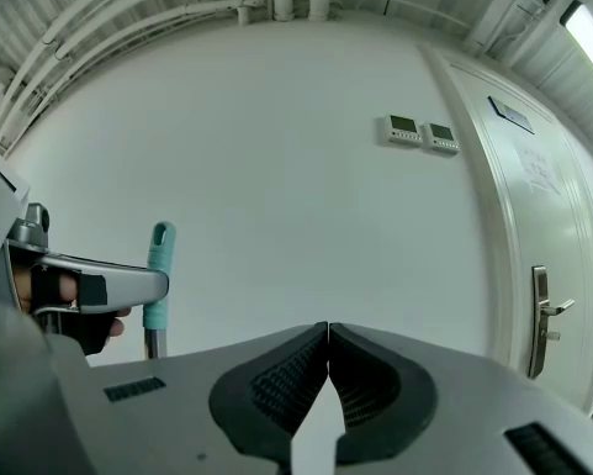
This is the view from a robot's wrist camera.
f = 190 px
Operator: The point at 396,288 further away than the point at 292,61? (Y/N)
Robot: N
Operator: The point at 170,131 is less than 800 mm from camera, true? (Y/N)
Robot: Y
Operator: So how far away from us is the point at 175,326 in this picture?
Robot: 304 mm
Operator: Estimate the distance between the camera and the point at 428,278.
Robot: 295 mm
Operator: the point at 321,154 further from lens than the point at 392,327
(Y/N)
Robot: Y
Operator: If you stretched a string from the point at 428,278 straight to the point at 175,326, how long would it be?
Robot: 477 mm
